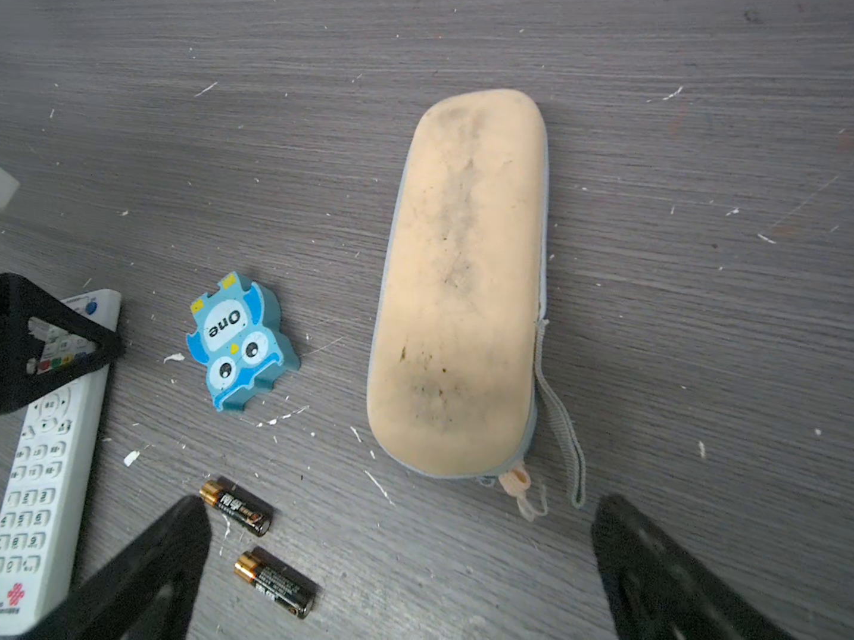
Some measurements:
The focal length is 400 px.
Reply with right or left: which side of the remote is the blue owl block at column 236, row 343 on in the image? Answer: right
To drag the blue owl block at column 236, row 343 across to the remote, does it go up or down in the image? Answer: down
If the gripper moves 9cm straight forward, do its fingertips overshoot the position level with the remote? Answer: yes
